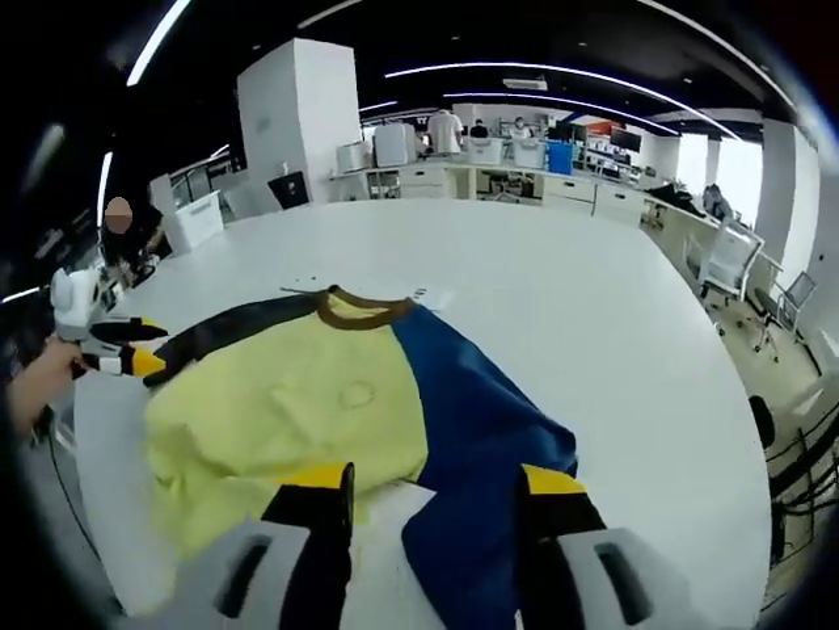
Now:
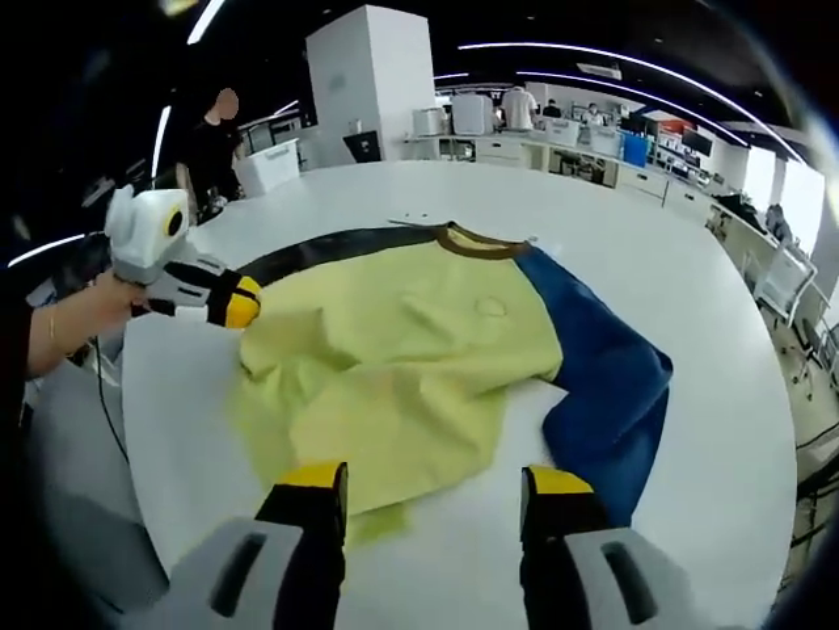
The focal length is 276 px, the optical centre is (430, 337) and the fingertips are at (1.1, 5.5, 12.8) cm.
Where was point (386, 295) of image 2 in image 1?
[259, 389]
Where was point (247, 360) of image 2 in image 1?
[152, 466]
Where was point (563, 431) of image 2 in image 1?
[421, 544]
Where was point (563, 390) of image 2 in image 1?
[429, 491]
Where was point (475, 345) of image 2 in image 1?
[333, 446]
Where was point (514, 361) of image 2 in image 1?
[373, 462]
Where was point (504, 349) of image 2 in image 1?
[363, 448]
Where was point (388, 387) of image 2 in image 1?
[250, 501]
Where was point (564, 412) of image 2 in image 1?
[425, 523]
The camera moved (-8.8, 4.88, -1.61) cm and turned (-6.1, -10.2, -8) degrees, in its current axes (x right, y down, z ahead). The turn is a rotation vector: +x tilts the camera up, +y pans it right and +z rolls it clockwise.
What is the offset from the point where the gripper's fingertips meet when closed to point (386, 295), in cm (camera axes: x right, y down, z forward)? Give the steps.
Same point in image 1: (259, 389)
Lens distortion: too large to triangulate
Estimated depth ≈ 29.9 cm
Right of the camera = (x - centre x) * depth / focal length = (386 - 430) * 29.9 / 276 = -4.8 cm
Down from the camera = (y - centre y) * depth / focal length = (295 - 337) * 29.9 / 276 = -4.5 cm
Offset = (right, down, depth) - fingertips = (-4.8, -4.5, 29.9) - (1.1, 5.5, 12.8) = (-5.9, -10.0, 17.1) cm
If I closed now, would that point be between the fingertips? no
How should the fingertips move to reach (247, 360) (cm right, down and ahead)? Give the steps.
Same point in image 1: (152, 466)
Lens distortion: too large to triangulate
Estimated depth ≈ 21.3 cm
Right of the camera ≈ -16.9 cm
Down from the camera ≈ 2.0 cm
Offset = (right, down, depth) - fingertips = (-16.9, 2.0, 21.3) - (1.1, 5.5, 12.8) = (-18.0, -3.5, 8.5) cm
If I closed now, would that point be between the fingertips? no
